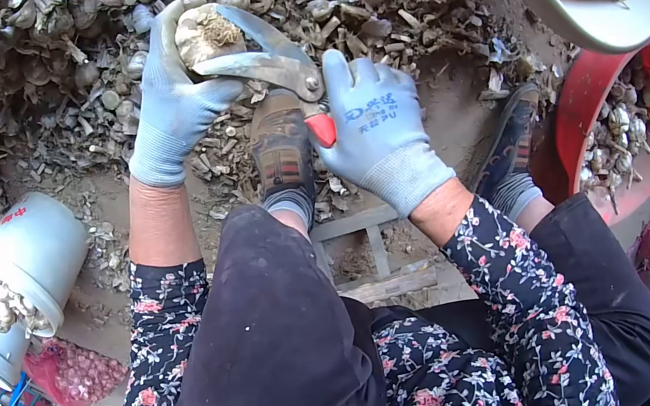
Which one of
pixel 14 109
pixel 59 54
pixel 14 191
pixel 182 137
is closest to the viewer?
pixel 182 137

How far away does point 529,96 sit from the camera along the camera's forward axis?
44.0cm

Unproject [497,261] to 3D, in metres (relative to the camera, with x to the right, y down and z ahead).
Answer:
(0.154, 0.052, 0.267)

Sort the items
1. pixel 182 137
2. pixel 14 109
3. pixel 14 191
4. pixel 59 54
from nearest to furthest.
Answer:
1. pixel 182 137
2. pixel 59 54
3. pixel 14 109
4. pixel 14 191

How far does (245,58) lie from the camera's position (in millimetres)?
238

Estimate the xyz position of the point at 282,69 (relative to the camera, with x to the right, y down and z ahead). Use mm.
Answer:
(-32, -109, 258)

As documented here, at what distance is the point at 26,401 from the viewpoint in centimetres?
198.2

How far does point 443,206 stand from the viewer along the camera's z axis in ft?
0.892

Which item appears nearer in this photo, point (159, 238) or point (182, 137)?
point (182, 137)

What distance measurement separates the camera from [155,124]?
0.232 meters

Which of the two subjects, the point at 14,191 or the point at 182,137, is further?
the point at 14,191

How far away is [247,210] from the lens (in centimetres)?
31.5

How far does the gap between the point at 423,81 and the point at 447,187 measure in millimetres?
248

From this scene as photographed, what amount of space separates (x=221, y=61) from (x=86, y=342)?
51.21 inches

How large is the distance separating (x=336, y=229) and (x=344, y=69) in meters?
0.369

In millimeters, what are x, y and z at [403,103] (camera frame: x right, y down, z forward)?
(70, -85, 278)

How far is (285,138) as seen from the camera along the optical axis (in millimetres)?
458

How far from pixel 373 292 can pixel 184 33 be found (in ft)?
1.340

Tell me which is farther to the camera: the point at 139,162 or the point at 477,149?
the point at 477,149

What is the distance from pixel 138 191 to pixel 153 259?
0.066 metres

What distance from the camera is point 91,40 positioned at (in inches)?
13.88

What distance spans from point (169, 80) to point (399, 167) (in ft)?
0.638

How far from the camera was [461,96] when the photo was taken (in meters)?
0.481
